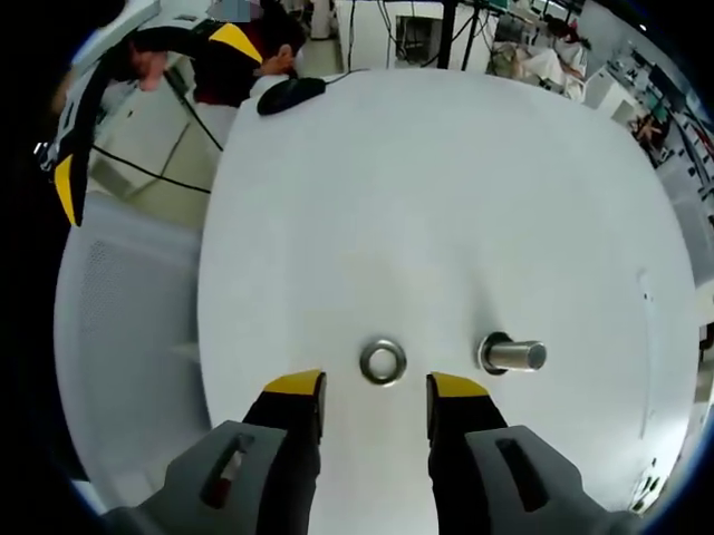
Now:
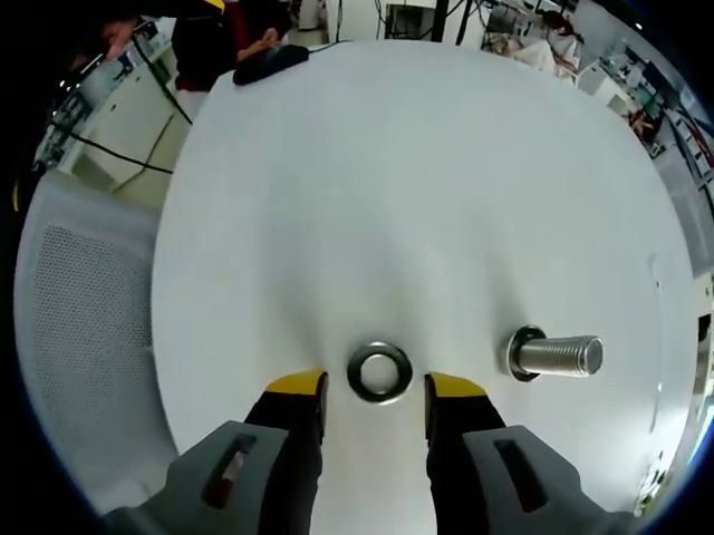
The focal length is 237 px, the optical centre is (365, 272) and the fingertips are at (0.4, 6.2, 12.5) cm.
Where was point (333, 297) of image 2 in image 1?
[345, 307]
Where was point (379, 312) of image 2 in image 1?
[380, 317]
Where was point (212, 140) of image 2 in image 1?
[242, 170]
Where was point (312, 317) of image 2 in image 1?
[329, 323]
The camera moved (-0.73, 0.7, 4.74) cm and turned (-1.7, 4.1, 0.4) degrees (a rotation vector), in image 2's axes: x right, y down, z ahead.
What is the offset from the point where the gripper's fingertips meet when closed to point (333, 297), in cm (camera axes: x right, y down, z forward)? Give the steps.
Match in image 1: (345, 307)
Lens distortion: small
Without the rotation = (345, 307) rotated by (1.7, -4.1, -0.4) degrees = (328, 300)
Shift in x = 328 - 333 = -5 px, too small to triangulate
Estimated depth ≈ 13.5 cm
Right of the camera = (x - centre x) * depth / focal length = (333 - 365) * 13.5 / 237 = -1.8 cm
Down from the camera = (y - centre y) * depth / focal length = (297 - 272) * 13.5 / 237 = 1.4 cm
Offset = (right, down, depth) - fingertips = (-1.8, 1.4, 13.5) - (0.4, 6.2, 12.5) = (-2.2, -4.8, 1.0) cm
Between the fingers? no
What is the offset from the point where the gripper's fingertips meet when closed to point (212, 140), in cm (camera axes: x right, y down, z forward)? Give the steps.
Match in image 1: (242, 170)
Lens distortion: too large to triangulate
Estimated depth ≈ 17.8 cm
Right of the camera ≈ -15.8 cm
Down from the camera ≈ -13.6 cm
Offset = (right, down, depth) - fingertips = (-15.8, -13.6, 17.8) - (0.4, 6.2, 12.5) = (-16.2, -19.8, 5.3) cm
Between the fingers? no
